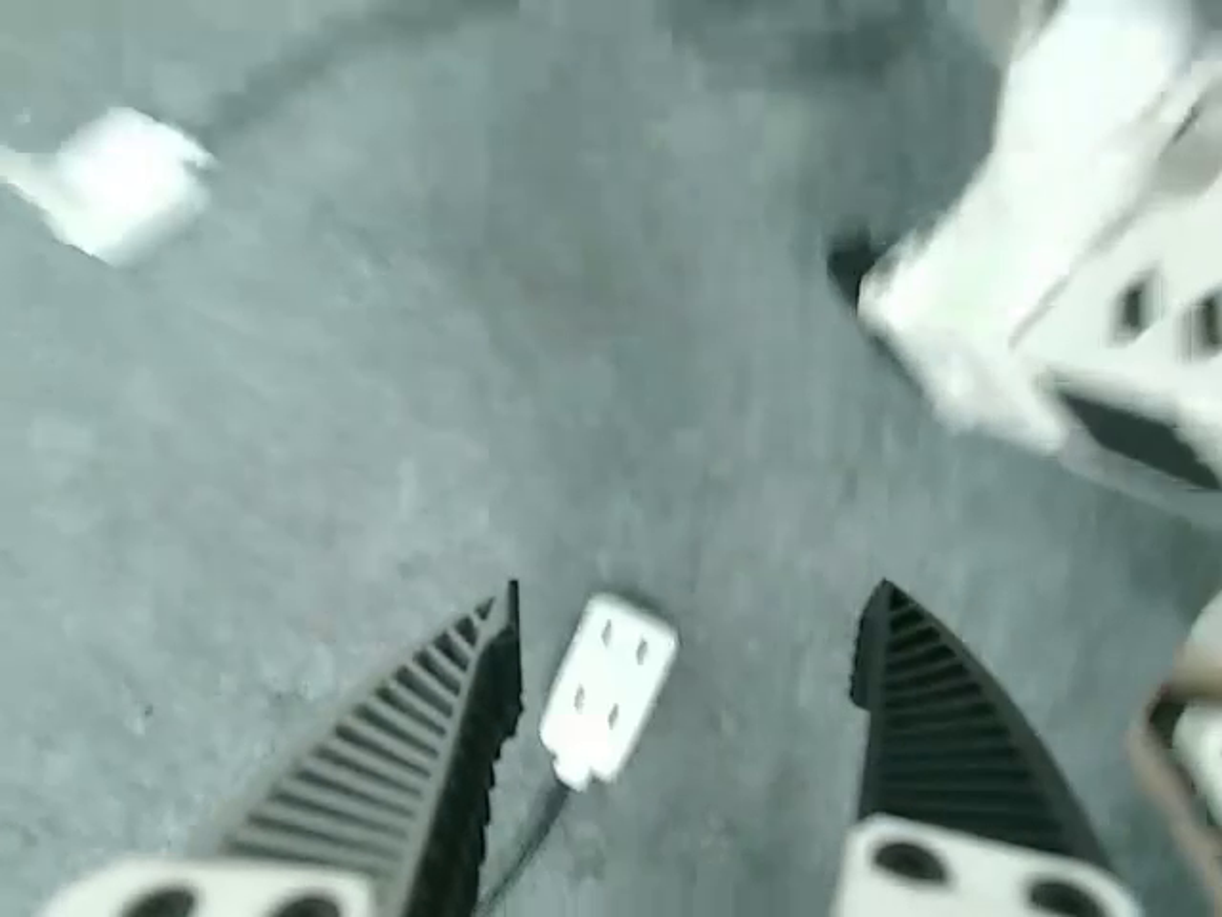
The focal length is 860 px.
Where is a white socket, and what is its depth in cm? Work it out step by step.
Location: (608, 688)
Edge pixels: (563, 783), (641, 608)
Size in the image = √((641 − 563)² + (783 − 608)²) = 192 px
Physical size ≈ 6.6 cm
Depth = focal length × physical size / size in the image = 860 × 6.6 / 192 = 29.6 cm
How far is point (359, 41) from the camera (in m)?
0.332
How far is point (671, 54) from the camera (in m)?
0.313
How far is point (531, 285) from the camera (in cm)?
31.5
